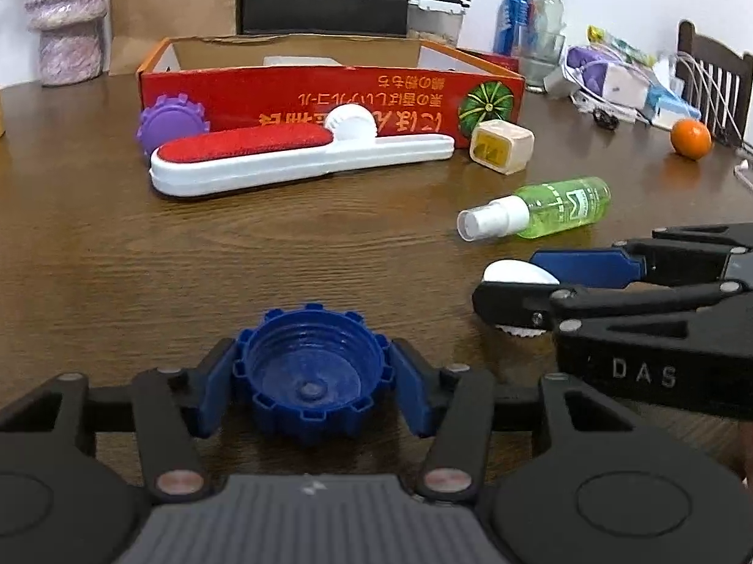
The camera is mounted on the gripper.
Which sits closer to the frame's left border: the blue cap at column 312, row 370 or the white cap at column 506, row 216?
The blue cap
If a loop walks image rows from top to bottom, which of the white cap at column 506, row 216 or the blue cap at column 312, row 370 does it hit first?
The white cap
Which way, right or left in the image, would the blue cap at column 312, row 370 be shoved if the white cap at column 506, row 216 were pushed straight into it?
Left
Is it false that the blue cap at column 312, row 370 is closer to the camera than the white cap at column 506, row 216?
No
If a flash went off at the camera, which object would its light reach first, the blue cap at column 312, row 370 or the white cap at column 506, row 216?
The blue cap
